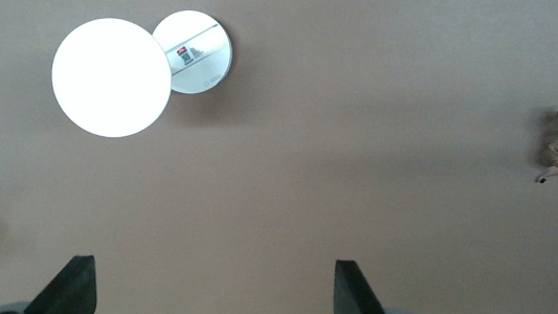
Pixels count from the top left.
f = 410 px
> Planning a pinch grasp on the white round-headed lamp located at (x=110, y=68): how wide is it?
0.115 m.
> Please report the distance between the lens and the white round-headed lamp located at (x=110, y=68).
0.399 m.
